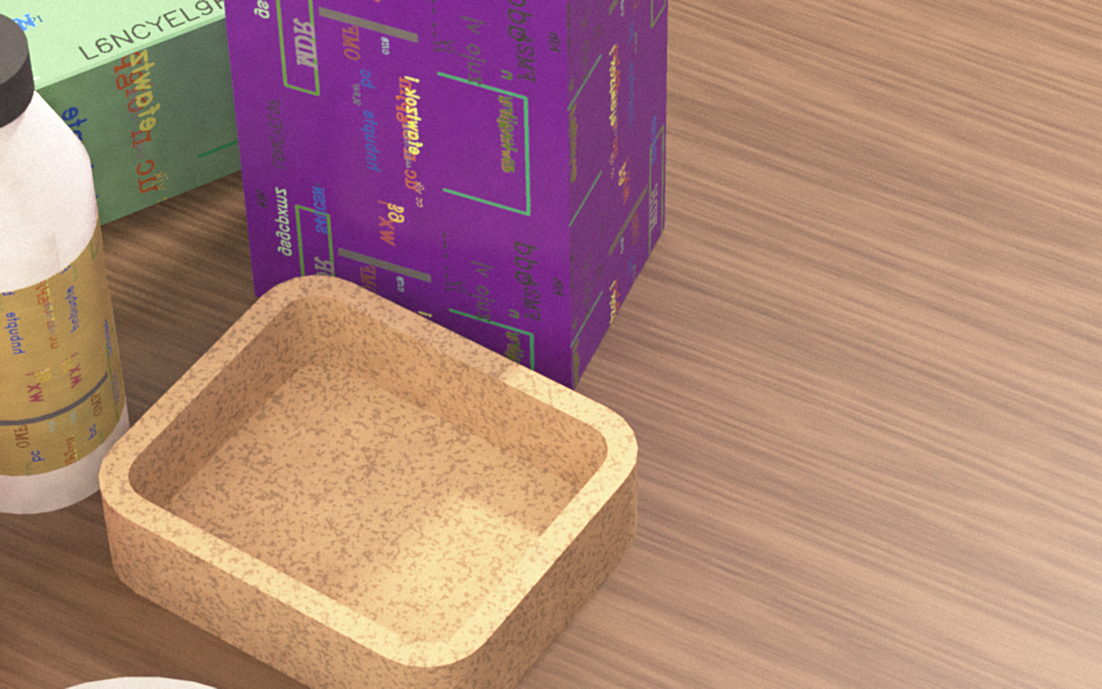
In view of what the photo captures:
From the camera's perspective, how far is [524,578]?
870 millimetres

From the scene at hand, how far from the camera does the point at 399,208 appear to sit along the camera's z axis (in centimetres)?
92.5

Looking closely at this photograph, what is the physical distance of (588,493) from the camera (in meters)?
0.89

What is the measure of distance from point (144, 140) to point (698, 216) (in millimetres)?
154

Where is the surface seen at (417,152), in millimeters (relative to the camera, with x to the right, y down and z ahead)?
(-34, -49, 907)

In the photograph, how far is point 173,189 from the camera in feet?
3.28

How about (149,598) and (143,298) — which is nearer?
(149,598)

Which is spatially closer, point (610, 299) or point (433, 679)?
point (433, 679)

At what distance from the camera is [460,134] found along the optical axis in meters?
0.90

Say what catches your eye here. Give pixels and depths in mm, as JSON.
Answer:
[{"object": "tray", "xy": [370, 497], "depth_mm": 923}]

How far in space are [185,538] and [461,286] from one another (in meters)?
0.11

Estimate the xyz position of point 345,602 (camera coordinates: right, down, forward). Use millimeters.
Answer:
(-51, 65, 900)

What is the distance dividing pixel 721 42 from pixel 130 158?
0.586 ft

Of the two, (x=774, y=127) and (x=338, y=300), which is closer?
(x=338, y=300)

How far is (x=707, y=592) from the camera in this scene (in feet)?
2.97

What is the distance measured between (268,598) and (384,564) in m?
0.05

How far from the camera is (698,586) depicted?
2.972ft

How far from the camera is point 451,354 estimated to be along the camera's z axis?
3.020ft
